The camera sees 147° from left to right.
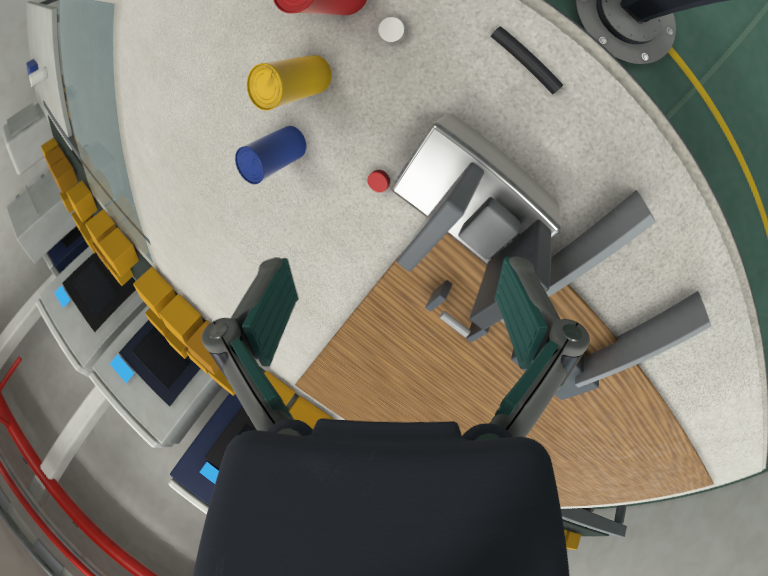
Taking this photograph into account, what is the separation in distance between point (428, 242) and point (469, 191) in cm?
6.3

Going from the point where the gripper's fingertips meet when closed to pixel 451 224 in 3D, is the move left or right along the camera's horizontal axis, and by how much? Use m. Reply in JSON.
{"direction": "right", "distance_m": 0.054}

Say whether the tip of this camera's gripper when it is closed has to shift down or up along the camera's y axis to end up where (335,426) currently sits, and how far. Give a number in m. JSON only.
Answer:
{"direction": "down", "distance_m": 0.035}

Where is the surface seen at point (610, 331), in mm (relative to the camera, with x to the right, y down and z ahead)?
(403, 77, 425)

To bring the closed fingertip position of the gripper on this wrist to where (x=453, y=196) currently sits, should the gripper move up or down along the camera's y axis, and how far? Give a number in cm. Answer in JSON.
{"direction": "up", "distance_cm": 7.4}

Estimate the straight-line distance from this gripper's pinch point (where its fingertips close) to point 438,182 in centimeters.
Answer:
25.3

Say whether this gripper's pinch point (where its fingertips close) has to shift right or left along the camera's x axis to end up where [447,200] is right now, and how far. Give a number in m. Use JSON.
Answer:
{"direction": "right", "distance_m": 0.048}

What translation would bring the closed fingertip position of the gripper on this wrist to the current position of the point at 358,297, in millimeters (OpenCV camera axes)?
(-65, 27, 567)

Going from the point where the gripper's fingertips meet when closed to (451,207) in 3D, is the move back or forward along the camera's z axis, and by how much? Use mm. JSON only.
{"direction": "forward", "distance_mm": 106}

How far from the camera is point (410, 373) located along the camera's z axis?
814 mm

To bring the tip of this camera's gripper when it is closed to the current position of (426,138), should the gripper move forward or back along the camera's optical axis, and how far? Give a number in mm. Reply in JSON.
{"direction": "forward", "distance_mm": 179}

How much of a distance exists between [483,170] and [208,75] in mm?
583

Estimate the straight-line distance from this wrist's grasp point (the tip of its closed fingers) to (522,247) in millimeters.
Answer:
229

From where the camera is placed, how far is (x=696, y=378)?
37.1 cm

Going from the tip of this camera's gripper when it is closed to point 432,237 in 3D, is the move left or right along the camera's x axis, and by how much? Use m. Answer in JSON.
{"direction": "right", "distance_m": 0.039}

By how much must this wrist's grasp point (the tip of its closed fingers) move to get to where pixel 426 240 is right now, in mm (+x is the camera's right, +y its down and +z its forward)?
(35, -40, 141)

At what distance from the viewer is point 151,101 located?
553mm

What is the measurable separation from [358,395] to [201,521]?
5.297 meters

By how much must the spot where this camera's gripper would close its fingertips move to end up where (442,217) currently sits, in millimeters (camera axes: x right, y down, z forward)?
(46, -56, 117)

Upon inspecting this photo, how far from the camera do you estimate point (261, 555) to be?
0.034 meters
